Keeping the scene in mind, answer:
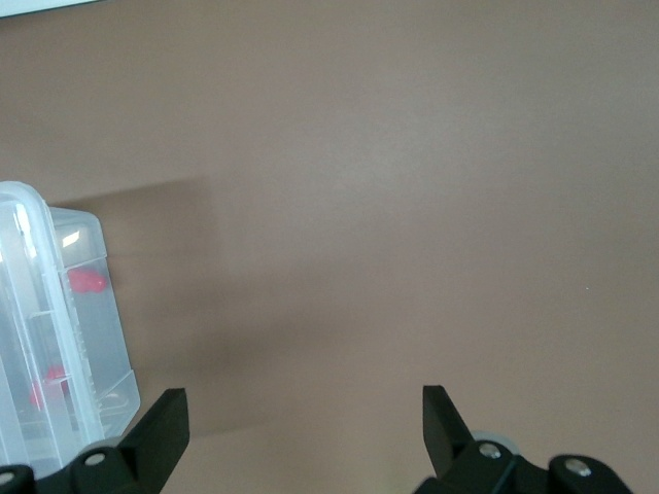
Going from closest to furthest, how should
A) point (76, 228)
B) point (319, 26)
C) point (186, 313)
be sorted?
point (76, 228) → point (319, 26) → point (186, 313)

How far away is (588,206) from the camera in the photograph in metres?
0.64

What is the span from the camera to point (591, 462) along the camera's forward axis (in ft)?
0.32

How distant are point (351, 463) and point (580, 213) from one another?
22.05 inches

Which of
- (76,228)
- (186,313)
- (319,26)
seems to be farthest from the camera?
(186,313)

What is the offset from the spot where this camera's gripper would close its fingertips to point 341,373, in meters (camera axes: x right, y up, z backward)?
(0.026, -0.145, -0.492)

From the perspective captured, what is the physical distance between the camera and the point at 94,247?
59.5 centimetres

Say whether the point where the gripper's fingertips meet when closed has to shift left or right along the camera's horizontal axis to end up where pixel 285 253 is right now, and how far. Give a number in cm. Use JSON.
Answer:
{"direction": "left", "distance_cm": 6.3}

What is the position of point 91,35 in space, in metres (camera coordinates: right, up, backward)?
(-0.362, 0.321, -0.593)

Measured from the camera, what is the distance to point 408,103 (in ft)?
2.01

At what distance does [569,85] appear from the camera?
2.017 ft

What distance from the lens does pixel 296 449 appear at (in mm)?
668

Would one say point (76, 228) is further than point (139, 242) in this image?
No

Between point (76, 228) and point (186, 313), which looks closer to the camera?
point (76, 228)

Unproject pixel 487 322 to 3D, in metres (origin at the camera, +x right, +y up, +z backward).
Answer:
(0.255, -0.122, -0.652)

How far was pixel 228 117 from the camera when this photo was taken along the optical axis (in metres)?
0.61

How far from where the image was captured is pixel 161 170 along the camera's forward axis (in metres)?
0.62

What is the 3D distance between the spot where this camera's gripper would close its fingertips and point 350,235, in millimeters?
477

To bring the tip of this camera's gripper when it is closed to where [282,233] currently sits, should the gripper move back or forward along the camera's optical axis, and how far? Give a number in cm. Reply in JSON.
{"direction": "forward", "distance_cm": 46.7}

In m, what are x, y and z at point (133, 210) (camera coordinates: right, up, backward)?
(-0.311, 0.060, -0.621)

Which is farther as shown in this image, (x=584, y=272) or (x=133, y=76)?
(x=584, y=272)

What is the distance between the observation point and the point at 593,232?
2.098ft

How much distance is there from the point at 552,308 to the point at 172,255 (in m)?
0.62

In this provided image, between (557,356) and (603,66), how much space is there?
468 mm

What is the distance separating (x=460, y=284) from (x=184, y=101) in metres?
0.52

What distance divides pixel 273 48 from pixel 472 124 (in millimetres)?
326

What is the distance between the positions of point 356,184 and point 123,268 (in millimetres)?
394
